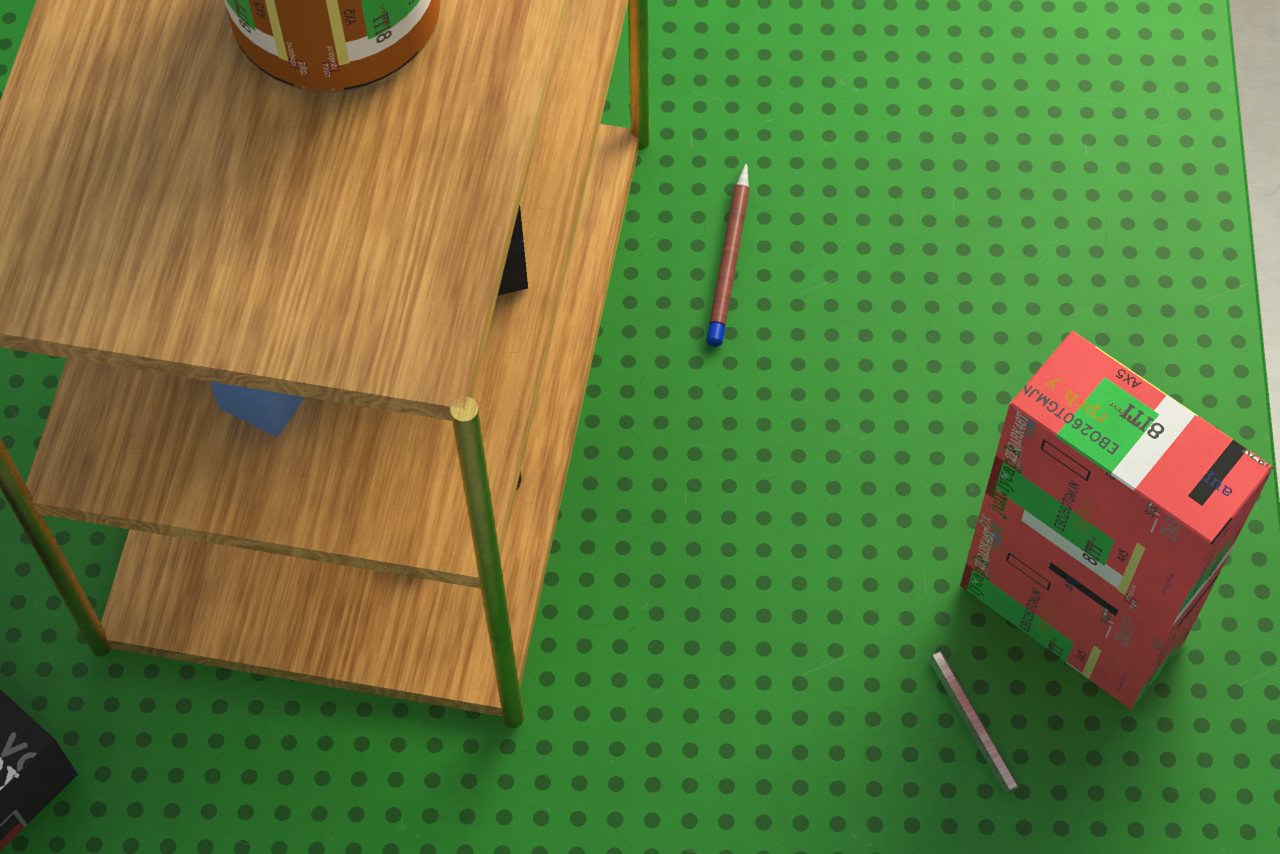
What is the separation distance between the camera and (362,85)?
0.855m

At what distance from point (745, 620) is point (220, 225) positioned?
348mm

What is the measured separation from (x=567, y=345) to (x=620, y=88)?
0.150m

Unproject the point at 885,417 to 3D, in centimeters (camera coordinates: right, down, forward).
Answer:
(11.2, -0.4, 113.1)

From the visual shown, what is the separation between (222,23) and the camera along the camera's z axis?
0.874 metres

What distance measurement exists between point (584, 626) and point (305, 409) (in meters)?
0.187

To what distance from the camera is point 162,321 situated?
821mm

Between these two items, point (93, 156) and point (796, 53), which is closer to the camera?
point (93, 156)

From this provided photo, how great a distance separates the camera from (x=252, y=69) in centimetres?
86.5

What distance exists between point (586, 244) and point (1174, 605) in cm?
34.1

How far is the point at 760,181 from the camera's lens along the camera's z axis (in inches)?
46.75

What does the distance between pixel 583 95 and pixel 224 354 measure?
0.876 ft

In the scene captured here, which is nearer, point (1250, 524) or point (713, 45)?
point (1250, 524)

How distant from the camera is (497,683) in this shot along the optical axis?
3.358 feet

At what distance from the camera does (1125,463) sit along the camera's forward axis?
92.3 centimetres

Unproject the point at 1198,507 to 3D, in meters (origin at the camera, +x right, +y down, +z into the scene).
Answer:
(0.206, 0.030, 0.915)

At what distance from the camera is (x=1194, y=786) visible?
3.449 feet

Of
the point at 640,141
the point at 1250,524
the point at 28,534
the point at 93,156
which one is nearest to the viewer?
the point at 93,156

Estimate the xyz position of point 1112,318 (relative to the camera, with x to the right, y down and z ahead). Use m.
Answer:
(0.219, -0.050, 1.152)

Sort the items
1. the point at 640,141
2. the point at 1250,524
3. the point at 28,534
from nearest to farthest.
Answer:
the point at 28,534 → the point at 1250,524 → the point at 640,141

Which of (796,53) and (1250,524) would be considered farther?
(796,53)

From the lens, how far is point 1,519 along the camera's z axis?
1112 millimetres

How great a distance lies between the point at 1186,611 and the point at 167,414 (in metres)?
0.410
